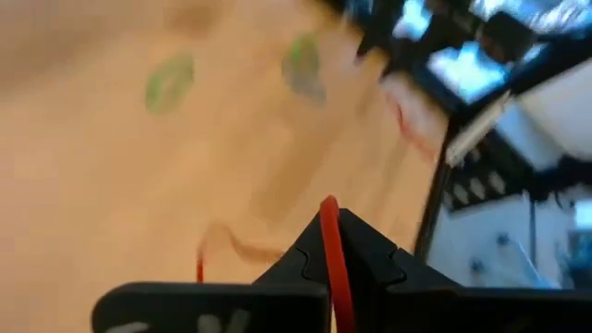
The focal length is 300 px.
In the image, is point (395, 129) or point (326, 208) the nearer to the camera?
point (326, 208)

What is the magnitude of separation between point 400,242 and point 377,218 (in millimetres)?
49

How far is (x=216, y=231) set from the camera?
1.033ft

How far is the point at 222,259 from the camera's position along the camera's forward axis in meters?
0.307

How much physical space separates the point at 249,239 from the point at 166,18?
0.976 feet

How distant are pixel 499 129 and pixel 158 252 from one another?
0.699 metres

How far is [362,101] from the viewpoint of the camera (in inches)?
20.02

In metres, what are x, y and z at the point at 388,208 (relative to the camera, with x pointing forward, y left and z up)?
(0.448, -0.135, -0.058)

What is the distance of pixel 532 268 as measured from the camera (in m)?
2.011

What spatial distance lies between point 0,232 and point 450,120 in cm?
69.7

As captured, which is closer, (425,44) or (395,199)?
(425,44)

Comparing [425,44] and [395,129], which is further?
[395,129]

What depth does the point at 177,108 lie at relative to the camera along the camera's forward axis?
343 mm

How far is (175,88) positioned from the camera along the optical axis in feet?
1.154

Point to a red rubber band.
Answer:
(330, 264)

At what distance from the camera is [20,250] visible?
236 millimetres

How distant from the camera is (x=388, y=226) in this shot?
0.436 metres

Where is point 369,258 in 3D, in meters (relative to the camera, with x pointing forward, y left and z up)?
(0.069, -0.016, -0.020)
